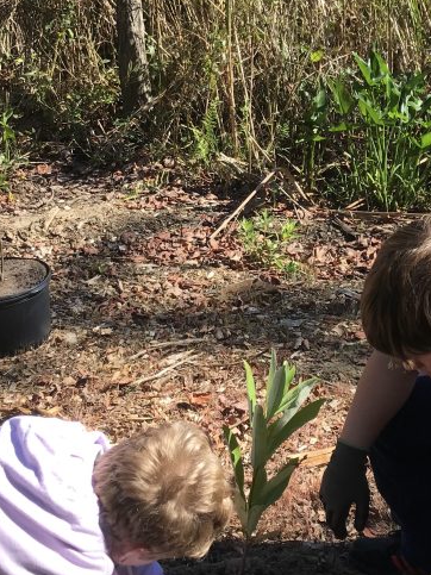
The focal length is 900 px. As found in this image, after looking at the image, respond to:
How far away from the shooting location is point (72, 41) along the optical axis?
5.42 metres

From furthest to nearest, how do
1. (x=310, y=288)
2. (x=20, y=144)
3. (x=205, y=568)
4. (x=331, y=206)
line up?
1. (x=20, y=144)
2. (x=331, y=206)
3. (x=310, y=288)
4. (x=205, y=568)

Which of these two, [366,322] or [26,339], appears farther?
[26,339]

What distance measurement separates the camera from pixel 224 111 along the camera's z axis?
4.67 m

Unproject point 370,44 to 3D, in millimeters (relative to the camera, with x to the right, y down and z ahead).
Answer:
(769, -1203, 4382)

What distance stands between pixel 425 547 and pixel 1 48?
14.0ft

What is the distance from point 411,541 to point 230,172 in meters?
2.66

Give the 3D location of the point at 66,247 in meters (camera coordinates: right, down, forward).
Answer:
(-0.67, -0.18, 4.07)

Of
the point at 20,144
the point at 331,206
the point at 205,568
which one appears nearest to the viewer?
the point at 205,568

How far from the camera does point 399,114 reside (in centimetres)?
397

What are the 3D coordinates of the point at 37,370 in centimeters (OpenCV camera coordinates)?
(-61, 28, 313)

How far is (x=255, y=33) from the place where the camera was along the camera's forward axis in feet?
14.8

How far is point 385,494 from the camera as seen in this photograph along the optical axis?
214 centimetres

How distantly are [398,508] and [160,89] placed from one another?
3393 millimetres

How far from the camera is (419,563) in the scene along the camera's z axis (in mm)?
2155

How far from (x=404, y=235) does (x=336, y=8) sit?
10.6 feet

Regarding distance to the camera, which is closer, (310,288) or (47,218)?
(310,288)

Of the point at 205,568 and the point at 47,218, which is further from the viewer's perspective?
the point at 47,218

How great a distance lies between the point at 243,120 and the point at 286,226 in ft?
2.72

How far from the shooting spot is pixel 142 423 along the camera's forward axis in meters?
2.81

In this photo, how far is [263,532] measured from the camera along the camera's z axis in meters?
2.38

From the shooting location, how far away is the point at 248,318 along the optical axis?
11.1 feet

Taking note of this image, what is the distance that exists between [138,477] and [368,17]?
138 inches
